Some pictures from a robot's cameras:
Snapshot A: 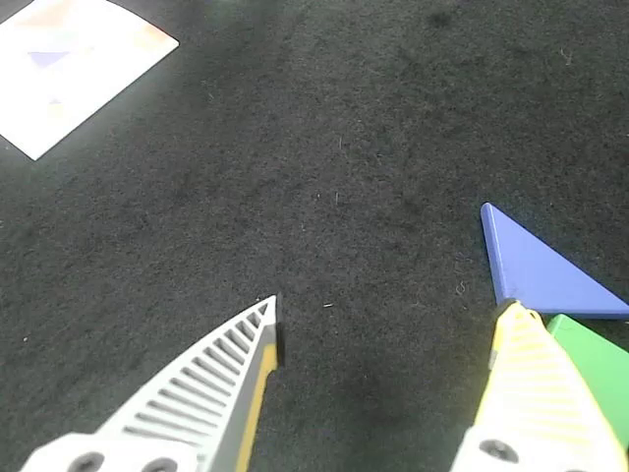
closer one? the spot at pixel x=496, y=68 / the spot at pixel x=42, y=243 spot at pixel x=42, y=243
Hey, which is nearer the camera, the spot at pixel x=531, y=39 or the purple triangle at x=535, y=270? purple triangle at x=535, y=270
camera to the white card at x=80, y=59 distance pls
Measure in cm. 23.3
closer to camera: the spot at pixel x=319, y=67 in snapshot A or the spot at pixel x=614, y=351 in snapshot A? spot at pixel x=614, y=351 in snapshot A
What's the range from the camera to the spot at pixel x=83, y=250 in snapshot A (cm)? 18.4
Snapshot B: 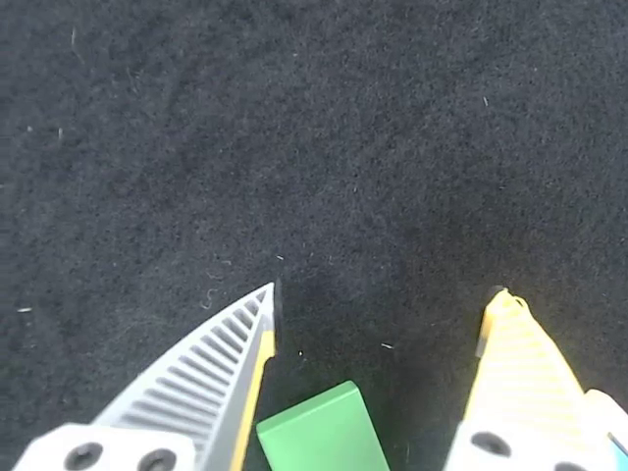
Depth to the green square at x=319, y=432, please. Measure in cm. 14.1
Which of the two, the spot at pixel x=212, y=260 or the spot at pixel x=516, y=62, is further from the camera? spot at pixel x=516, y=62
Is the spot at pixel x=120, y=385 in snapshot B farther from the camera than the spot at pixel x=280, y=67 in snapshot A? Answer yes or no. no
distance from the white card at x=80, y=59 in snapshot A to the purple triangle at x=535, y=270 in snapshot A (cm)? 23.7
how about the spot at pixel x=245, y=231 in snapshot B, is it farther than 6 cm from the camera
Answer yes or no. yes
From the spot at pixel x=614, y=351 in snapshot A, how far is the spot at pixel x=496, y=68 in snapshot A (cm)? 14.5
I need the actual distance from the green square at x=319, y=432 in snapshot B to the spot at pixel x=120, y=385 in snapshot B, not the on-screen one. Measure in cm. 6.4
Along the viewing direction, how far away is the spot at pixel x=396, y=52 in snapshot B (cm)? 15.7
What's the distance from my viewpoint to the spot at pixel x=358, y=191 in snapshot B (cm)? 15.4
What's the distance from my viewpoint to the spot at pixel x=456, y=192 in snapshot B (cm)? 16.2
